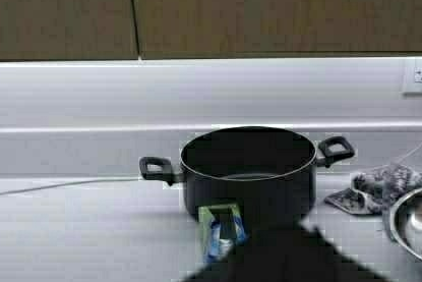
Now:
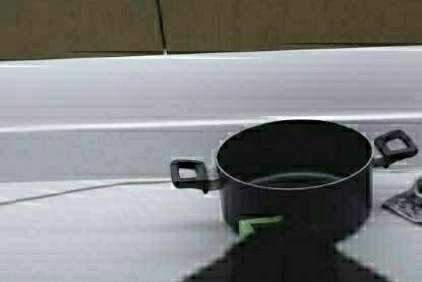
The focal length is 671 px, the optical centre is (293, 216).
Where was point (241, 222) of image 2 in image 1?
[200, 208]
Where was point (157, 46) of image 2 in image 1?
[132, 53]
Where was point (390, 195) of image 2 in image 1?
[332, 193]
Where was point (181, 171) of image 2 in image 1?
[149, 165]
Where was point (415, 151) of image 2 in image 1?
[352, 152]
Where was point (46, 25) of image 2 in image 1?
[41, 33]
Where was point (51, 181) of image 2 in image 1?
[30, 178]
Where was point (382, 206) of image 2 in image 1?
[325, 201]
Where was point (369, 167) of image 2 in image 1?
[313, 166]
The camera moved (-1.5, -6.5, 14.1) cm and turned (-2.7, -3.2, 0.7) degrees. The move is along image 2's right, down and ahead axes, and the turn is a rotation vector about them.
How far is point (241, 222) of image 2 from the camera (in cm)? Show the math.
In image 1: (200, 208)
Lens distortion: small
Corrected for the turn = (200, 208) rotated by (2.7, 3.2, -0.7) degrees = (238, 177)
Parallax in y = 177 - 222 = -45 px
Pixels from centre = 177 - 216 = -39 px
Depth = (focal length * move down - pixels from centre * move ahead) / parallax = (671 * (-6.5) - (-39) * 14.1) / (-45) = (-4361.5 - (-549.9)) / (-45) = -3811.6 / (-45) = 84.7 cm
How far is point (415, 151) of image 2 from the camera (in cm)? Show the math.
In image 1: (352, 152)
Lens distortion: small
Corrected for the turn = (352, 152) rotated by (2.7, 3.2, -0.7) degrees = (389, 118)
Parallax in y = 118 - 151 = -33 px
Pixels from centre = 118 - 216 = -98 px
Depth = (focal length * move down - pixels from centre * move ahead) / parallax = (671 * (-6.5) - (-98) * 14.1) / (-33) = (-4361.5 - (-1381.8)) / (-33) = -2979.7 / (-33) = 90.3 cm
